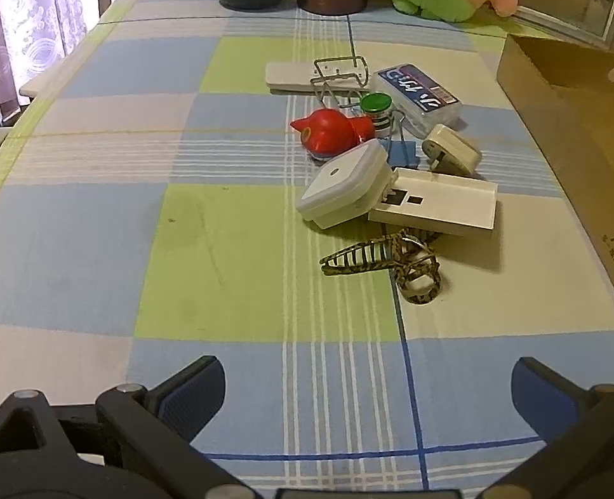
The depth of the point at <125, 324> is two hundred ninety-six millimetres.
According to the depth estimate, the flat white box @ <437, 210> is three hundred forty-five millimetres from the camera.
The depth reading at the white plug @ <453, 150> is three hundred sixty-seven millimetres.
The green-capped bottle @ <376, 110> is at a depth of four hundred sixteen millimetres.
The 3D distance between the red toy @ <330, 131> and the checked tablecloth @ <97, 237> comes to two hundred six millimetres.
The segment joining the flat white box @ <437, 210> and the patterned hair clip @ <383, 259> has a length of fifty-nine millimetres.
